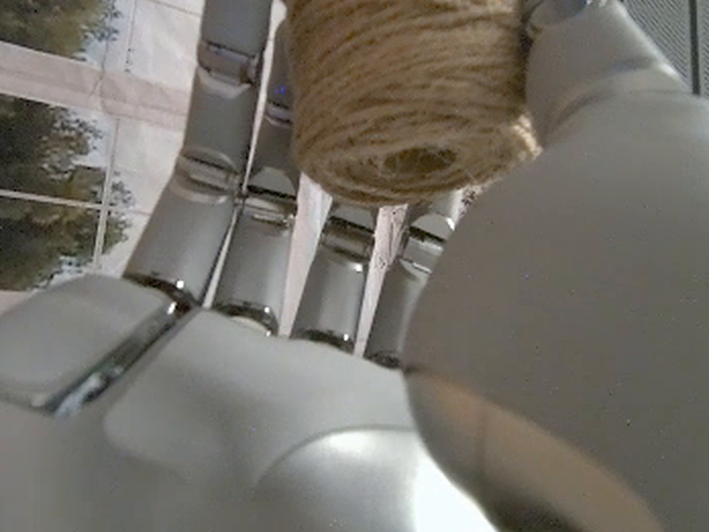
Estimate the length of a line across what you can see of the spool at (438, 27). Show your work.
Real span ≈ 5.2 cm
Edges: (290, 27), (528, 27)
Span in pixels = 528 − 290 = 238 px
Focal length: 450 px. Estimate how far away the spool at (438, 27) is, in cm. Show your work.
Depth = focal length × real span ÷ span in pixels = 450 × 5.2 ÷ 238 = 9.8 cm
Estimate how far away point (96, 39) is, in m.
0.417
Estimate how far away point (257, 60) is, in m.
0.106
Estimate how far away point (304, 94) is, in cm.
10.1
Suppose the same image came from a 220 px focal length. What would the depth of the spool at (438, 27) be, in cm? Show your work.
Depth = focal length × real span ÷ span in pixels = 220 × 5.2 ÷ 238 = 4.8 cm
